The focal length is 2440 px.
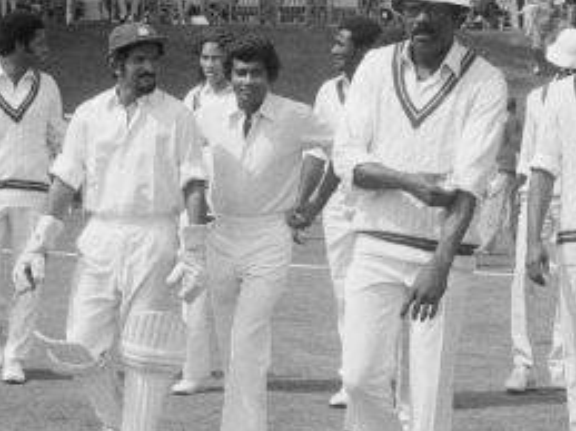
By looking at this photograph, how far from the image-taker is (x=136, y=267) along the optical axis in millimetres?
11775

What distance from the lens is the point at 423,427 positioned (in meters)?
10.1

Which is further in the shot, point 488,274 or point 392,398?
point 488,274

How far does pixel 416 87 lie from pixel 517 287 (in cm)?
534

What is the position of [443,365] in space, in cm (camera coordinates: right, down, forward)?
(65, 62, 1013)

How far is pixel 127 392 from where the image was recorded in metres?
11.7

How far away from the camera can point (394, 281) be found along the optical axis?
401 inches

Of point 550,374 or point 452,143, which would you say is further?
point 550,374

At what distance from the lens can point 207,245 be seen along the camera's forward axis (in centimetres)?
1188

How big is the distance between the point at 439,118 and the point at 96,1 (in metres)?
39.2

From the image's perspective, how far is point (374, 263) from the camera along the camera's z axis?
33.5ft

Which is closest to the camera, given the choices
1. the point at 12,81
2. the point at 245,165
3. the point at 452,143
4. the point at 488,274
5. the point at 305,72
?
the point at 452,143

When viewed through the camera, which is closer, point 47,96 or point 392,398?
point 392,398

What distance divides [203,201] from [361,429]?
1.81 meters

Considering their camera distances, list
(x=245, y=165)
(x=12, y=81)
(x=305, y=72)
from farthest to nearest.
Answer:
(x=305, y=72) > (x=12, y=81) > (x=245, y=165)

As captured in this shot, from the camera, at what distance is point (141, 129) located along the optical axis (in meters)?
12.0

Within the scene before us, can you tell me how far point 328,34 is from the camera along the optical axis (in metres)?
48.6

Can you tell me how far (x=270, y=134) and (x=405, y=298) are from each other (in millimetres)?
2174

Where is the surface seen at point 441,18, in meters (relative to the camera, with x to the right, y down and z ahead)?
(0.64, -0.82, 10.16)

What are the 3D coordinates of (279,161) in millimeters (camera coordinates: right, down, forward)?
(-44, -269, 12042)

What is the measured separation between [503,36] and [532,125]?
3599cm

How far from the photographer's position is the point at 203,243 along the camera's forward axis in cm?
1157

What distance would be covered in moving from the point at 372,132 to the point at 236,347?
5.81 ft
